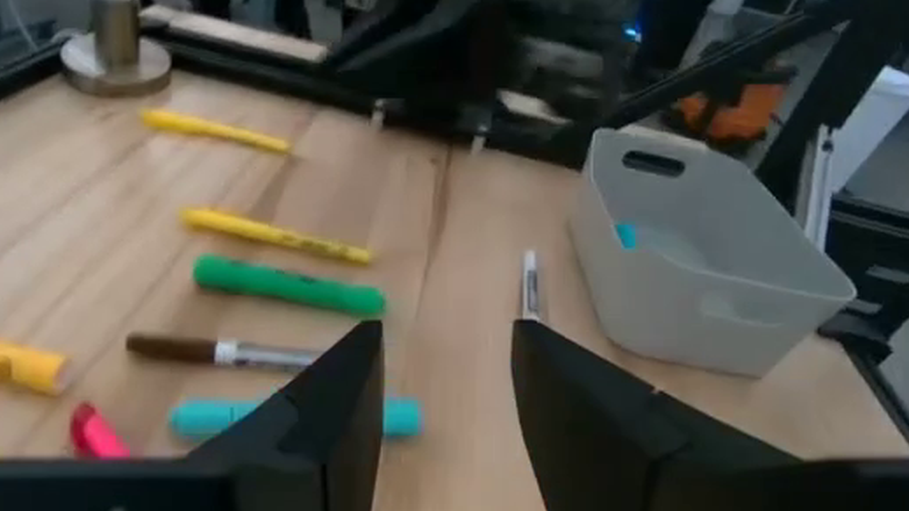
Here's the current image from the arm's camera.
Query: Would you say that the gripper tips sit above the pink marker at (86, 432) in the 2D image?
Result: Yes.
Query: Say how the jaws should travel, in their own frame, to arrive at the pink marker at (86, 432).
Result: In the gripper's own frame, the offset from the fingertips to the pink marker at (86, 432) is 15.4 cm to the left, 11.0 cm down and 11.6 cm forward.
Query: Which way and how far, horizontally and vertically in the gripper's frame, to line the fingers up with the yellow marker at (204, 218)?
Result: Move 15.1 cm to the left and 6.0 cm down.
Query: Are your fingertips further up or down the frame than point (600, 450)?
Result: In the frame, the fingertips appear further up.
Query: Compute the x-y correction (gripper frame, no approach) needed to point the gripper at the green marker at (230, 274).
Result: To line the gripper up with the green marker at (230, 274) in its own frame, it should move 11.8 cm to the left and 7.9 cm down.
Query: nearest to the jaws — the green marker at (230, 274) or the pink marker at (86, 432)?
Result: The pink marker is closer.
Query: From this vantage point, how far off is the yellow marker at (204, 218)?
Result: Depth: 40.4 cm.
